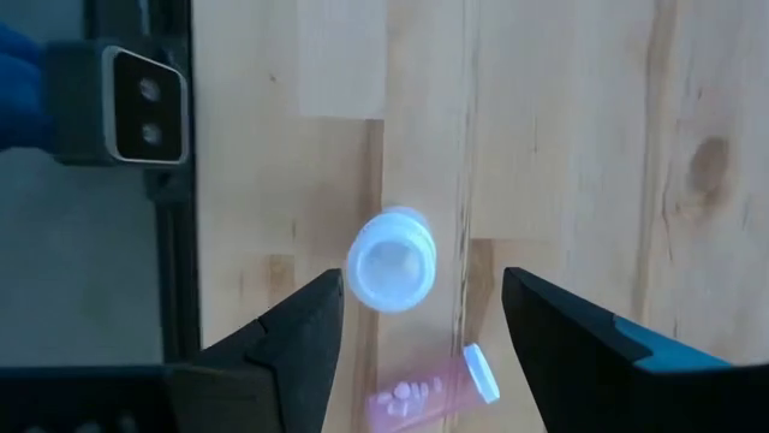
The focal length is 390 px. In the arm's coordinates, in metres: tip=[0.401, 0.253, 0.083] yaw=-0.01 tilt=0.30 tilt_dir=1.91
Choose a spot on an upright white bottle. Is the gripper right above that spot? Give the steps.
Upright white bottle: pixel (391, 260)
Where the gripper would land: (430, 267)
Offset right in the image ≈ -0.013 m
Offset up in the image ≈ 0.002 m
Image right, in the arm's axes = (cos(yaw), sin(yaw)) = (cos(-0.01), sin(-0.01)) = (1.000, -0.010)
Image up, in the arm's axes = (-sin(yaw), cos(yaw)) = (0.010, 1.000)
Move = offset right · image right + offset up · image up = -0.013 · (1.000, -0.010) + 0.002 · (0.010, 1.000) = (-0.013, 0.002) m
Target = tip + move = (0.401, 0.253) + (-0.013, 0.002) = (0.388, 0.255) m
Length of the move = √((-0.013)² + 0.002²) = 0.013 m
Lined up (within 0.02 m)? 0.013 < 0.02, so yes
